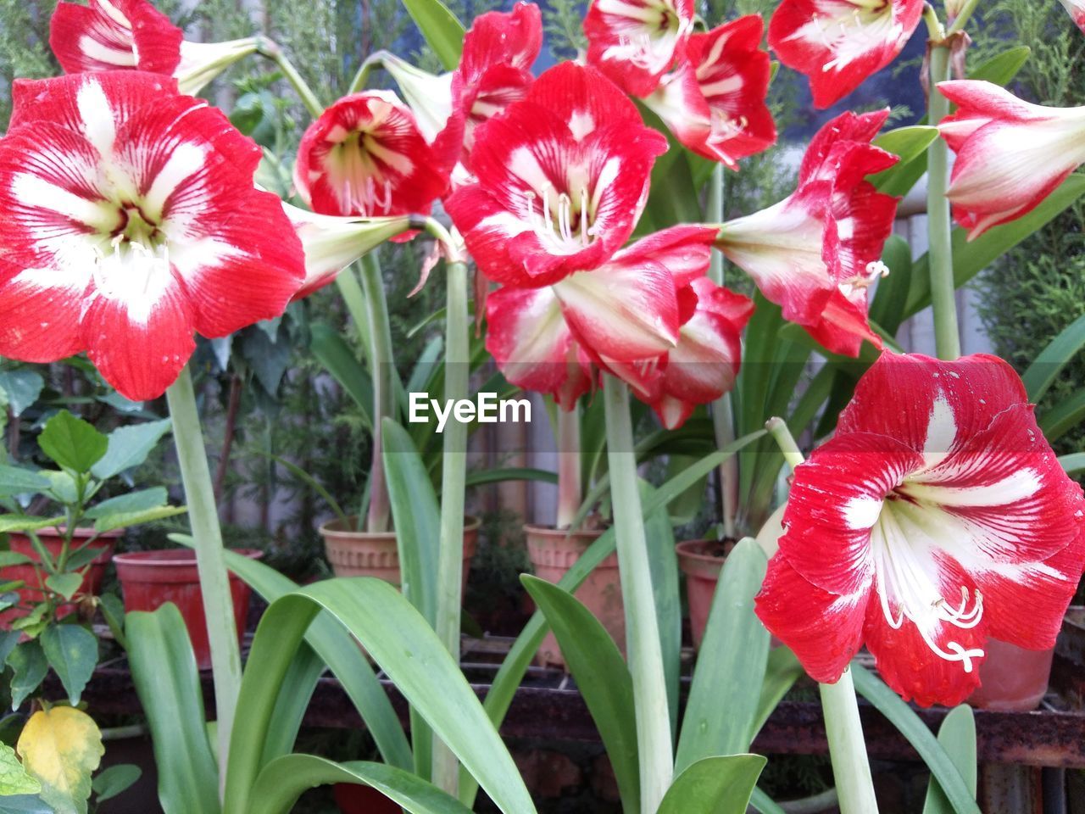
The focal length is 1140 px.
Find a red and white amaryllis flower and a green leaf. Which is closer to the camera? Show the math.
Red and white amaryllis flower: pixel (824, 236), depth: about 69.1 cm
Green leaf: pixel (727, 663), depth: about 83.8 cm
Depths: 69.1 < 83.8
Closer to the camera: red and white amaryllis flower
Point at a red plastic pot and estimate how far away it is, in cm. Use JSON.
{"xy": [178, 590], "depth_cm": 110.3}
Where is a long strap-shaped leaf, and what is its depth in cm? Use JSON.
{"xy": [574, 580], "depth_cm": 94.1}
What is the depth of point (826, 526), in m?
0.623
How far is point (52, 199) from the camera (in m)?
0.691
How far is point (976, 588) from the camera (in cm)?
67.3
